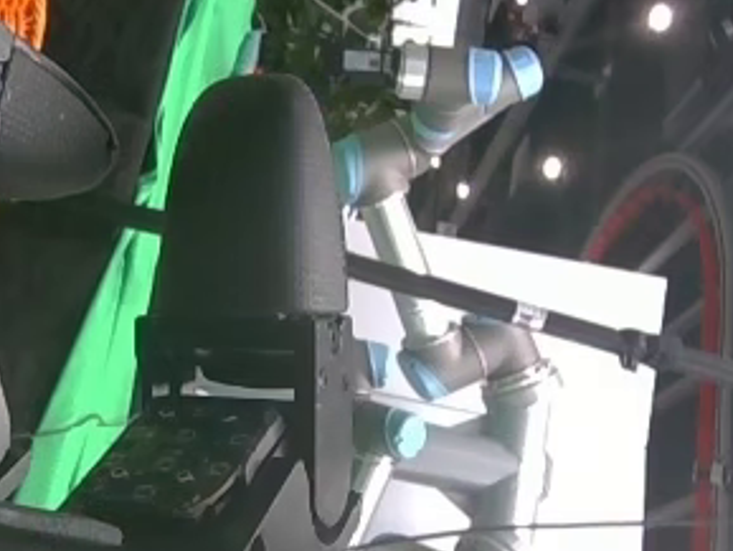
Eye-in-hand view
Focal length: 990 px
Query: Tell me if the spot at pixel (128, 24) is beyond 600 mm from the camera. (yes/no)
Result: yes
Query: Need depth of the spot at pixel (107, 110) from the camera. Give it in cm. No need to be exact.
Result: approximately 101 cm
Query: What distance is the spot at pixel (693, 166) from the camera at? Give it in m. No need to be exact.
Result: approximately 4.95 m
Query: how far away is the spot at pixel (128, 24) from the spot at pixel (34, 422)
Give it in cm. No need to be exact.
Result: approximately 44 cm
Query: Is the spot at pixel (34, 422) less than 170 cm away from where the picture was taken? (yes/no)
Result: yes
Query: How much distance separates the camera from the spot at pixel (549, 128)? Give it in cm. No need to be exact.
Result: approximately 564 cm
